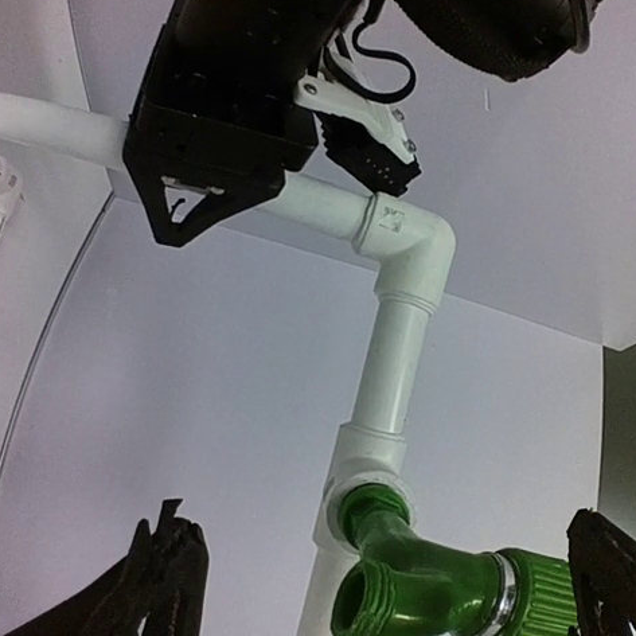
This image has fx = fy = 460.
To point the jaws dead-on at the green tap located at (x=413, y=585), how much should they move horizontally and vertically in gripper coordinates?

0.6 centimetres to the right, 2.8 centimetres down.

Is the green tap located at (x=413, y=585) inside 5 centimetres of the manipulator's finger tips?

Yep.

